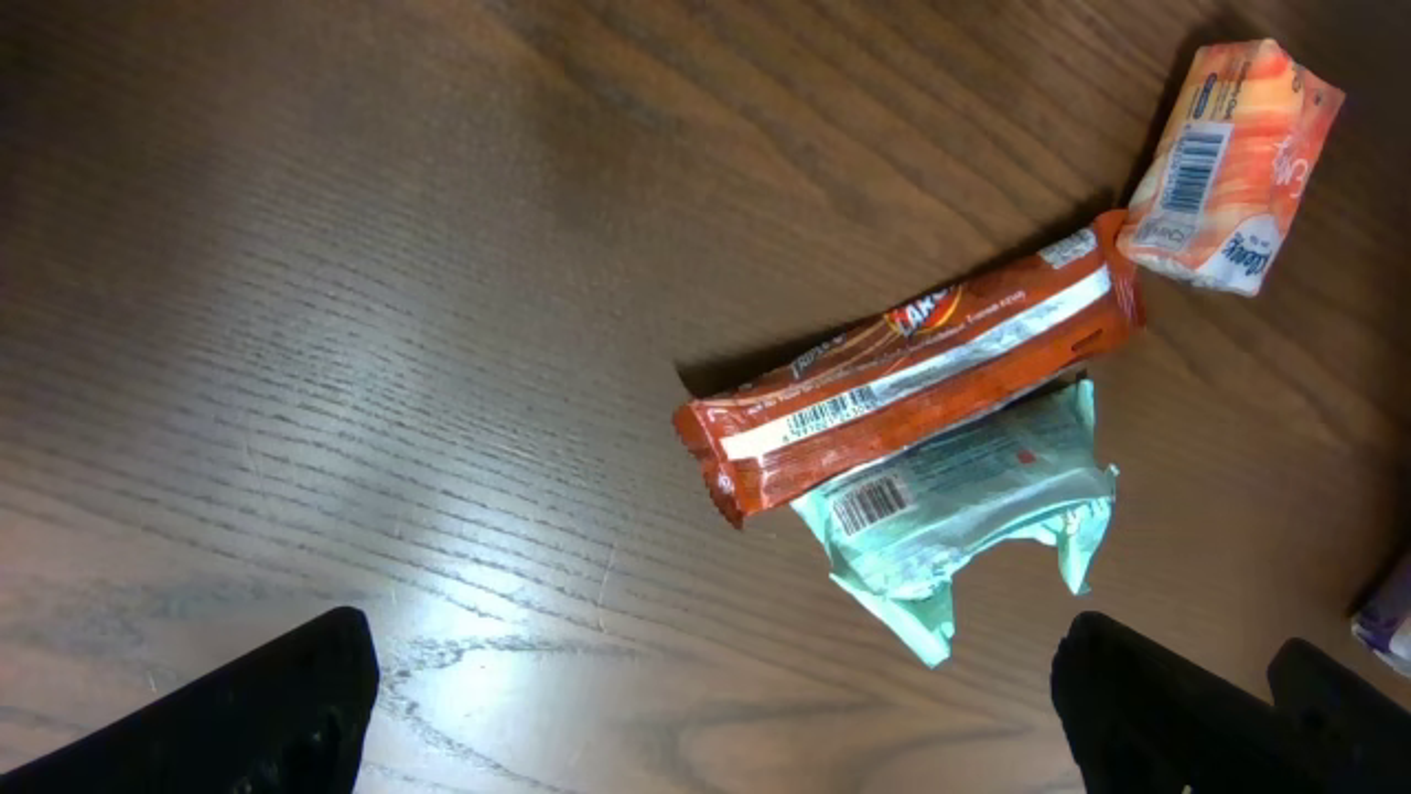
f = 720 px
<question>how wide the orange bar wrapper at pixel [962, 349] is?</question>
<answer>4.5 cm</answer>
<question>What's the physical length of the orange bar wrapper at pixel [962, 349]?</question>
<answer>16.9 cm</answer>
